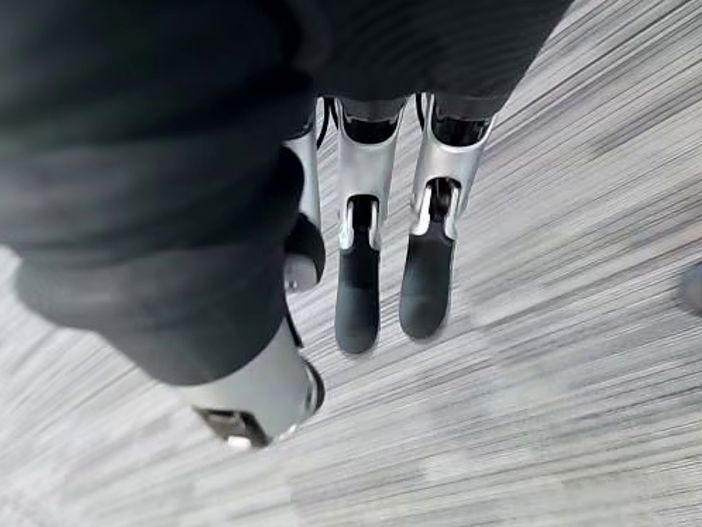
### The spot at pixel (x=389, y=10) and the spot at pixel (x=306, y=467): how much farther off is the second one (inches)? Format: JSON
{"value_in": 29.7}

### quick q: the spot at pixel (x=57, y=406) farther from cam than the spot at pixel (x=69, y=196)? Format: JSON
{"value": true}

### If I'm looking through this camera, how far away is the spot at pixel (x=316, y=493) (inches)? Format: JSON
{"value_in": 31.9}

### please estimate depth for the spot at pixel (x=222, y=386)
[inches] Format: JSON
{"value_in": 3.0}

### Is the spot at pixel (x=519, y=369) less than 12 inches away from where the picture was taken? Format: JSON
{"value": false}

